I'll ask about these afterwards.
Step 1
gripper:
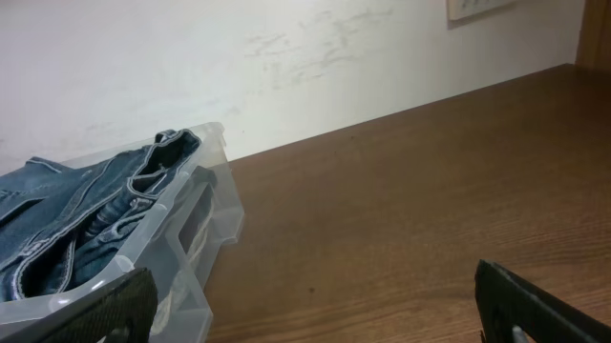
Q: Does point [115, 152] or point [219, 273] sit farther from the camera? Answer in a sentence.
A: Of the pair point [115, 152] and point [219, 273], the one farther out is point [115, 152].
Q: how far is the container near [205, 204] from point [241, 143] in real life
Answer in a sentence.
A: The estimated distance from the container near [205, 204] to point [241, 143] is 10.9 in.
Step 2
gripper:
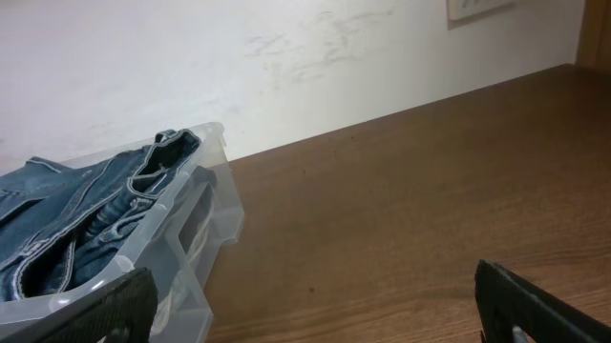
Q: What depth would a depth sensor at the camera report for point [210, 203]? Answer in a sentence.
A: In this image, the depth of point [210, 203] is roughly 14.8 in.
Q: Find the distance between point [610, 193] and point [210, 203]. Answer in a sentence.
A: Point [610, 193] and point [210, 203] sit about 16.9 in from each other.
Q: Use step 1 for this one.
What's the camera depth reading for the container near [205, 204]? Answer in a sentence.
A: From where the picture was taken, the container near [205, 204] is about 14.2 in away.
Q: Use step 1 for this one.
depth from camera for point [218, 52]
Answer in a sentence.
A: The depth of point [218, 52] is 21.2 in.
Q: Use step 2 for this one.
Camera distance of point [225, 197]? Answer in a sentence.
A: Looking through the camera, point [225, 197] is about 16.3 in away.
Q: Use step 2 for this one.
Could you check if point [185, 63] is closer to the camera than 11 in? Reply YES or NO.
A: NO
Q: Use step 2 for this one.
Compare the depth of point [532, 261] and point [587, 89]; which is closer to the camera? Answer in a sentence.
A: From the camera's viewpoint, the closer of point [532, 261] and point [587, 89] is point [532, 261].
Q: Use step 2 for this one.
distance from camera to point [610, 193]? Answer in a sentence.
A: The camera sees point [610, 193] at a depth of 12.2 in.
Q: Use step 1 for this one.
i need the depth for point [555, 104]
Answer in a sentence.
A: The estimated depth of point [555, 104] from the camera is 19.1 in.
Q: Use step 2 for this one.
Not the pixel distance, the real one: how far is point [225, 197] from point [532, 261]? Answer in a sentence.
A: distance from point [225, 197] to point [532, 261] is roughly 13.4 in
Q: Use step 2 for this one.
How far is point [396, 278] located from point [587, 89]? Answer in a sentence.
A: The Euclidean distance from point [396, 278] to point [587, 89] measures 19.2 in.
